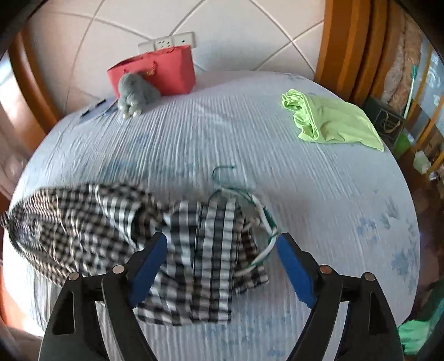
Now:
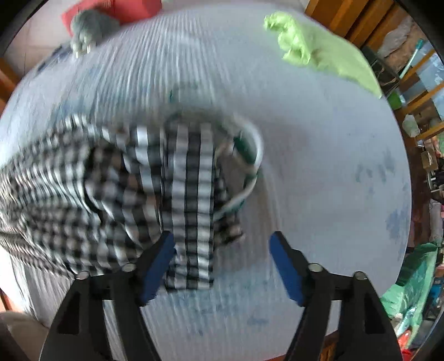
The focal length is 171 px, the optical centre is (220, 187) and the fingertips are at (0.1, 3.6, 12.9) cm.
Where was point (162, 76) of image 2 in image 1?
[204, 157]
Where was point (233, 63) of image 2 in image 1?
[259, 144]
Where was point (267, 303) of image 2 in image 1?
[284, 337]
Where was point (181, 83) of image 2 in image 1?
[220, 165]
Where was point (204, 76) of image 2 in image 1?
[237, 158]
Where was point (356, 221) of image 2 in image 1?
[362, 268]
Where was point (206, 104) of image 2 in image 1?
[240, 184]
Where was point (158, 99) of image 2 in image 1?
[203, 178]
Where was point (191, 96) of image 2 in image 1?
[229, 177]
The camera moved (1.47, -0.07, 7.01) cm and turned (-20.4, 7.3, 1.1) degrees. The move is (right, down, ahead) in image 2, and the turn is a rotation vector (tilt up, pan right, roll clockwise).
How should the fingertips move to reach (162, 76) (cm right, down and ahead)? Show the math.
In image 1: (204, 157)
Lens distortion: too large to triangulate
Depth by eye ≈ 19.9 cm
Right of the camera ≈ -8.4 cm
Down from the camera ≈ -16.1 cm
Offset = (right, down, depth) − fingertips = (-8.4, -16.1, 19.9) − (0.1, 3.6, 12.9) = (-8.5, -19.7, 7.0) cm
Is that point where the fingertips would close? no
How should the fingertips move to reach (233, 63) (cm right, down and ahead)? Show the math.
In image 1: (259, 144)
Lens distortion: too large to triangulate
Depth by eye ≈ 20.9 cm
Right of the camera ≈ 2.0 cm
Down from the camera ≈ -18.8 cm
Offset = (right, down, depth) − fingertips = (2.0, -18.8, 20.9) − (0.1, 3.6, 12.9) = (1.9, -22.4, 8.0) cm
Is that point where the fingertips would close? no
